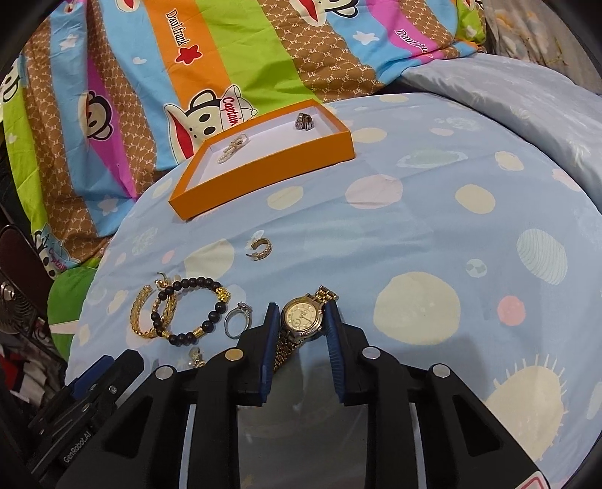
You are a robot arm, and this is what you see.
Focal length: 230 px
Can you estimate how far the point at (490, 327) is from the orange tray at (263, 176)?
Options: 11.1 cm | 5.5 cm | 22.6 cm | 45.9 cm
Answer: 22.6 cm
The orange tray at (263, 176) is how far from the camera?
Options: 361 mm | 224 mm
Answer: 224 mm
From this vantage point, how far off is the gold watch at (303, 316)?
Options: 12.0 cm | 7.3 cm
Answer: 12.0 cm
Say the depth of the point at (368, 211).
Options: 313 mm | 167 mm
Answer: 167 mm
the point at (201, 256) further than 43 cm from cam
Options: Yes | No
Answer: No
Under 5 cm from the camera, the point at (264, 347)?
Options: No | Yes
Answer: No
